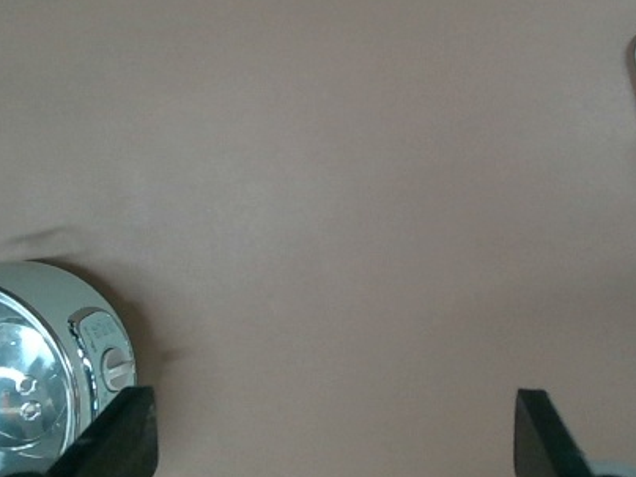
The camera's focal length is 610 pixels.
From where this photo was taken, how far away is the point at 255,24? 66.1 centimeters.
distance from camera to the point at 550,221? 63.0 centimeters.
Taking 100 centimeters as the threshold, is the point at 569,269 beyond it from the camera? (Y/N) N.
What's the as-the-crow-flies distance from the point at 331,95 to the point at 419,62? 10.2 centimeters.
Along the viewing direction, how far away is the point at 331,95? 65.4 centimeters.
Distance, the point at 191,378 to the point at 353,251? 22.2 centimeters.
